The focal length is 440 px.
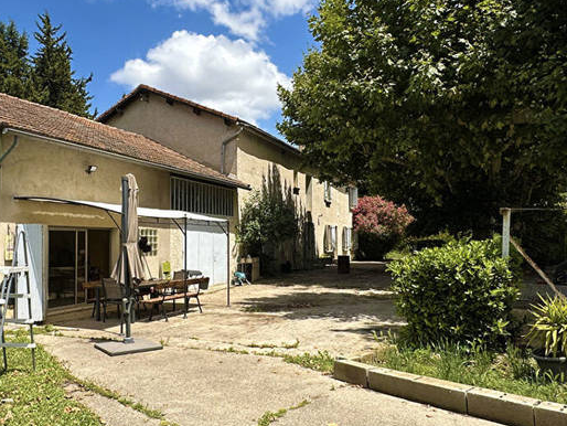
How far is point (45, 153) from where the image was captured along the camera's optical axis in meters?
10.6

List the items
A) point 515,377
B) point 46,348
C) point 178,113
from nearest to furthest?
point 515,377 → point 46,348 → point 178,113

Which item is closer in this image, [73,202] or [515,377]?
[515,377]

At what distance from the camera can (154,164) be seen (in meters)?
13.9

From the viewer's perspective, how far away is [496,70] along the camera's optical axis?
9.63 metres

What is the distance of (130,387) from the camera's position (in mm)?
5540

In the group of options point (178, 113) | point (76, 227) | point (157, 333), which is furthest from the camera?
point (178, 113)

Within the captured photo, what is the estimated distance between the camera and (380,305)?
12.5 m

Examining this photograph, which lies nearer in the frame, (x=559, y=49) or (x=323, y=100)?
(x=559, y=49)

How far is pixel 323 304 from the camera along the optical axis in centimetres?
1282

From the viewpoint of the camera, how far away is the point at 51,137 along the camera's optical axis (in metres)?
10.1

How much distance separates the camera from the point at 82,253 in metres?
13.1

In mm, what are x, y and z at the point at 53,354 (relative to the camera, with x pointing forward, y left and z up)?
(7064, 3922, -2392)

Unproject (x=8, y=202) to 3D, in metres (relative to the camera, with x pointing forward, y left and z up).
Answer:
(9.66, 6.46, 0.24)

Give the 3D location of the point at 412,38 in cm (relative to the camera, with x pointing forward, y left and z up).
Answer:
(1082, -290, 409)

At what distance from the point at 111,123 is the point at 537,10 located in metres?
17.8

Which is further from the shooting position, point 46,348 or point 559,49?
point 559,49

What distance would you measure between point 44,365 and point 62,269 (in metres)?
6.40

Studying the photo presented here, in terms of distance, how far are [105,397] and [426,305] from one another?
4.58 m

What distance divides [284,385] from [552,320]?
3.35m

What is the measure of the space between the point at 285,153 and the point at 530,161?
1441cm

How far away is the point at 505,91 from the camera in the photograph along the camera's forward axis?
377 inches

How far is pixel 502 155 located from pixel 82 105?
3104 cm
